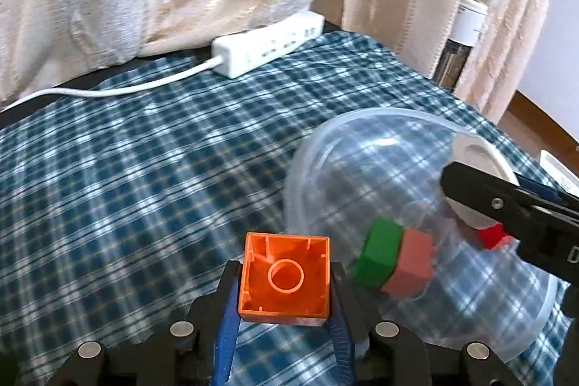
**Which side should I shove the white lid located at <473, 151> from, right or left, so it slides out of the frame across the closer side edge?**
Left.

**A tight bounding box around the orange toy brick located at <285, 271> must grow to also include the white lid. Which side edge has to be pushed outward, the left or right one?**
Right.

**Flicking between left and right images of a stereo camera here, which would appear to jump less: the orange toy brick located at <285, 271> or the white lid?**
The white lid.

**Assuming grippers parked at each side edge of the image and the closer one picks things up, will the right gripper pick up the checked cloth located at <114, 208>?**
No.

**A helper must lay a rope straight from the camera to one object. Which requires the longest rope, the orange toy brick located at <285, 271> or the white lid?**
The white lid.

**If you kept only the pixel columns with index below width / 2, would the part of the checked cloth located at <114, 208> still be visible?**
Yes.

